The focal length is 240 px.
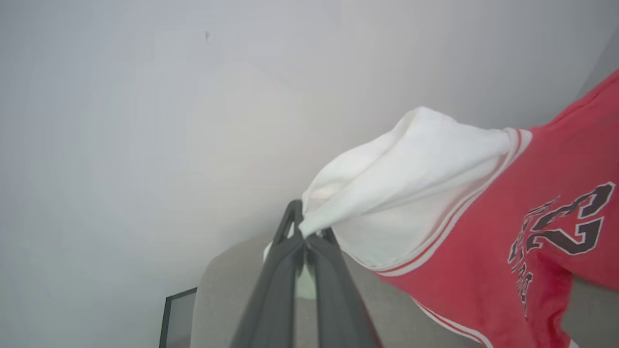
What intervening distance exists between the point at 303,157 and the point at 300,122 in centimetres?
9.0

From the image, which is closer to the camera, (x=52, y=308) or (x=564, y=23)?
(x=564, y=23)

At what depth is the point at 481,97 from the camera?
0.455 m

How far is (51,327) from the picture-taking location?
19.56 inches

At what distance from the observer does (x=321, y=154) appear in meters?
0.504

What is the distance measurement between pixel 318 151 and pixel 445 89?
26.4 cm

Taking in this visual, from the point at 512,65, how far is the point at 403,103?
20.7cm

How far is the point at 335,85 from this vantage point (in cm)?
39.2

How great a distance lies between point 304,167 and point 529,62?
1.543ft

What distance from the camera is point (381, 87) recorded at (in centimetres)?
40.7

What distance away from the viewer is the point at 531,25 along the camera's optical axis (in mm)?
364

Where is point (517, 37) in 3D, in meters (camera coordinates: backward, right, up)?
(-0.376, 0.353, 0.219)

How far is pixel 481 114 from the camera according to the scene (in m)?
0.485

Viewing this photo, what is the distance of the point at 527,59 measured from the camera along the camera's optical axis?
407mm

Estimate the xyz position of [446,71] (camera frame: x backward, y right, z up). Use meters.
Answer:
(-0.404, 0.243, 0.167)
